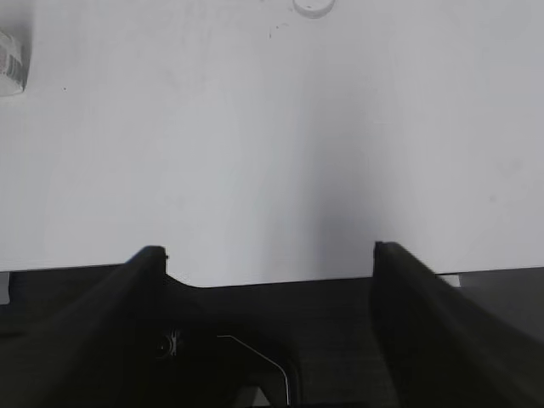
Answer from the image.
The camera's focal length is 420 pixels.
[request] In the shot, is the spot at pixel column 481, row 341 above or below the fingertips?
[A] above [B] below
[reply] B
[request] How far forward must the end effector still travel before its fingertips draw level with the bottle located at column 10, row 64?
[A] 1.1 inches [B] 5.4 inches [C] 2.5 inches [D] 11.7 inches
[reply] D
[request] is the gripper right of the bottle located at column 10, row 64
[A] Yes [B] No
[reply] A
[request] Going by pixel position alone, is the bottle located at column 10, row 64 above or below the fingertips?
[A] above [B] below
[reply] A
